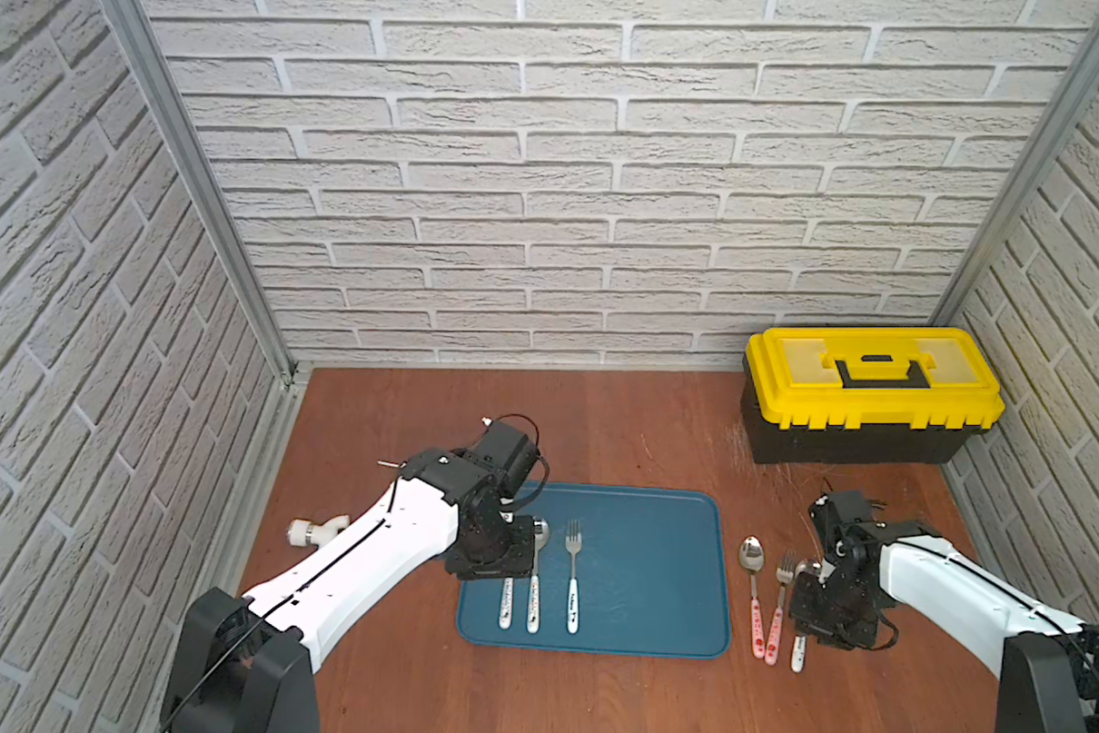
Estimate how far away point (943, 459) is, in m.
1.11
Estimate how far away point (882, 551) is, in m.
0.64
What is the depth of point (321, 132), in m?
0.92
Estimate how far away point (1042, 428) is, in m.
0.93
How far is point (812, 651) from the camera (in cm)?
89.7
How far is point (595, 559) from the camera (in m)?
0.98
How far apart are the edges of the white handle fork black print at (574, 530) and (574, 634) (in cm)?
16.0
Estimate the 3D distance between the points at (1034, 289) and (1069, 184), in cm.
14.2
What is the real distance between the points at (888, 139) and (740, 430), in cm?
48.8
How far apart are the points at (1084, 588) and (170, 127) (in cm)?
135.3
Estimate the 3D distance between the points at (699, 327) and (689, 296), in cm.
7.3
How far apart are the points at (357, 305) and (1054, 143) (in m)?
1.08
